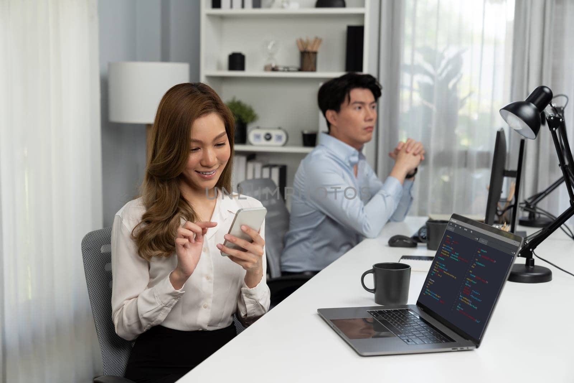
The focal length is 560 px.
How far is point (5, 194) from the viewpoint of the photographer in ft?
7.22

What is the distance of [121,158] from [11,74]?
3.48 ft

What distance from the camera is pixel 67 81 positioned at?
8.25 ft

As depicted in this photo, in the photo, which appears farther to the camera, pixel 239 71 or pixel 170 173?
pixel 239 71

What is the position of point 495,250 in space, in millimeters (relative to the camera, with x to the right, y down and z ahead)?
(416, 118, 1114)

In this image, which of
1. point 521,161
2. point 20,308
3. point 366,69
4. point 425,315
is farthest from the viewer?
point 366,69

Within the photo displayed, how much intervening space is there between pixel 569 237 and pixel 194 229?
5.69 feet

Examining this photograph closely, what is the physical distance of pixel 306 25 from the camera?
3605 mm

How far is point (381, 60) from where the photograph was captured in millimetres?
3561

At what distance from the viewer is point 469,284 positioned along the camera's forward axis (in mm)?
1157

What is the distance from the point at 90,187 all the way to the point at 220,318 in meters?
1.48

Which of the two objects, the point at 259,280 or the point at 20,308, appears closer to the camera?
the point at 259,280

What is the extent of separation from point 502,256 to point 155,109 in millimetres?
2114

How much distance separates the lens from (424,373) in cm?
98

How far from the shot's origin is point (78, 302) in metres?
2.63

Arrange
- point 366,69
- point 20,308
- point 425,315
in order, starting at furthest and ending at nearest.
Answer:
1. point 366,69
2. point 20,308
3. point 425,315

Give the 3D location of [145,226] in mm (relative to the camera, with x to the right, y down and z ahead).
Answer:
(-346, 86, 1368)

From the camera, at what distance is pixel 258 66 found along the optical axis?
371cm

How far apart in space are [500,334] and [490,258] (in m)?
0.18

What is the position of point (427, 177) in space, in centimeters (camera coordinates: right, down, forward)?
(90, -9, 357)

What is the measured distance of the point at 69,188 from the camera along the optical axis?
2555mm

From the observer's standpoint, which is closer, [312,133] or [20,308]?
[20,308]

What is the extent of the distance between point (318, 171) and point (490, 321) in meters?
1.29
